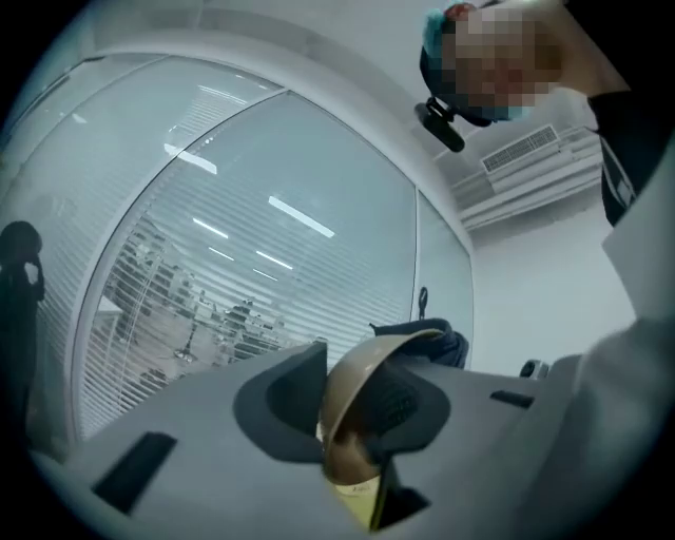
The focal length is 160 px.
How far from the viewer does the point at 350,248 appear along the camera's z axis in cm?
59.4

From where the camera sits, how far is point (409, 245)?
815 millimetres

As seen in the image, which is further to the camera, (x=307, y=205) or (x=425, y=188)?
(x=425, y=188)

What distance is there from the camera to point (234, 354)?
1.107 feet

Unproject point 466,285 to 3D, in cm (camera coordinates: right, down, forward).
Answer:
(119.0, 14.8, 123.5)

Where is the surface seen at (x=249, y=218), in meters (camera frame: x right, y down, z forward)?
(-0.261, -0.149, 0.422)

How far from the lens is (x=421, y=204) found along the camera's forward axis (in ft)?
3.362

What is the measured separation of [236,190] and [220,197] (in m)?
0.054

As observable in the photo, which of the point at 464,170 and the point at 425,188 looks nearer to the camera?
the point at 425,188

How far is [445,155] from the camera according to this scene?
1.428 m

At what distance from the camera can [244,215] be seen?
0.416m

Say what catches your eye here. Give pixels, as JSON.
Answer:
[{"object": "bowl", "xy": [352, 384]}]

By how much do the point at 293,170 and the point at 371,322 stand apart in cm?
64.8

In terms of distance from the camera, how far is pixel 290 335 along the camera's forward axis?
422 millimetres

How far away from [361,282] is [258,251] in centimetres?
36.5

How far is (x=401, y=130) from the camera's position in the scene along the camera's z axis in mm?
1241

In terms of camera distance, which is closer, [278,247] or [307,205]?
[278,247]

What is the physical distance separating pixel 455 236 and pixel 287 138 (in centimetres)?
154.7
